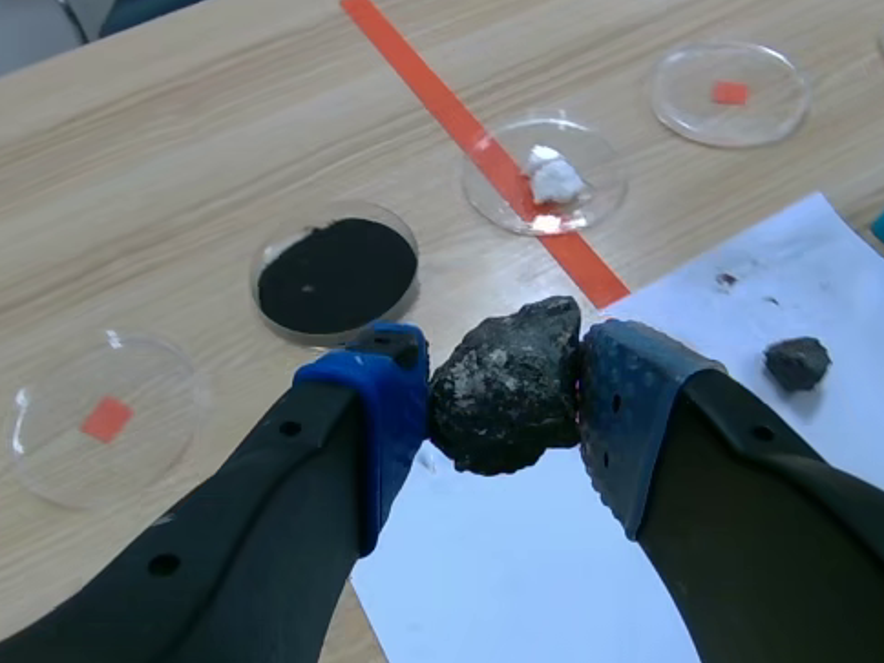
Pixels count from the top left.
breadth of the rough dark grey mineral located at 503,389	2.6 centimetres
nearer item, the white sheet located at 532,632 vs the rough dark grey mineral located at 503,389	the rough dark grey mineral
